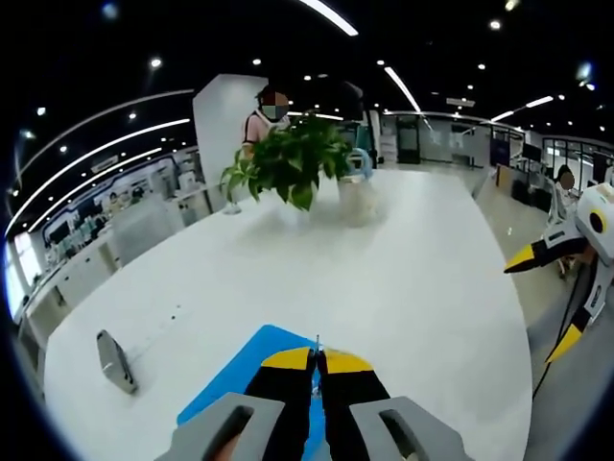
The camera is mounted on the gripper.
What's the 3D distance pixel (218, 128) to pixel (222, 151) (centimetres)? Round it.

approx 42 centimetres

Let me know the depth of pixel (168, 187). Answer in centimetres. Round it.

It's 249 centimetres away.

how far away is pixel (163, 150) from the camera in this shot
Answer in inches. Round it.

128 inches, roughly.

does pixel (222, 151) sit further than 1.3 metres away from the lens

Yes

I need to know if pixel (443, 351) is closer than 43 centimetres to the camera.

Yes

